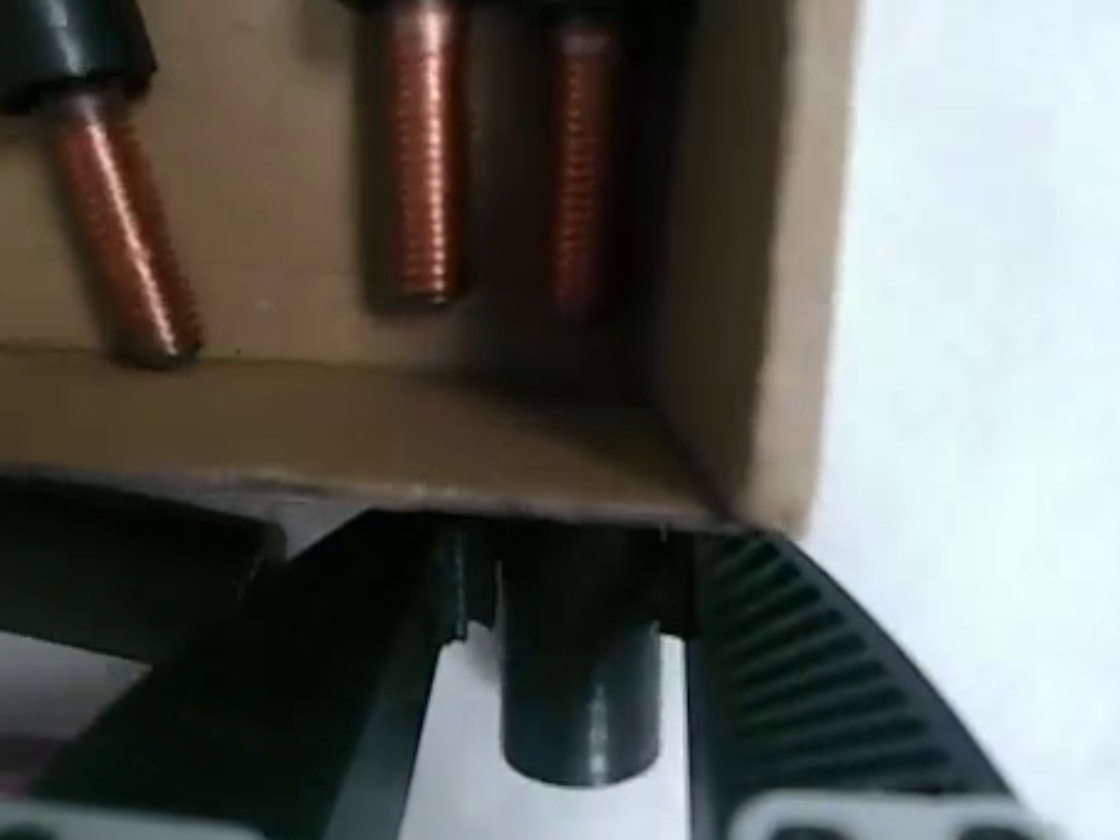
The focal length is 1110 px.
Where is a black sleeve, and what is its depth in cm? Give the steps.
Location: (579, 700)
Opposite edges: (503, 655), (662, 658)
Span in the image = √((662 − 503)² + (658 − 655)²) = 159 px
Real span ≈ 1.7 cm
Depth = focal length × real span ÷ span in the image = 1110 × 1.7 ÷ 159 = 11.9 cm
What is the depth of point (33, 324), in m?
0.126
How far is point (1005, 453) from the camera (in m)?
0.121
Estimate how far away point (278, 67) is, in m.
0.119
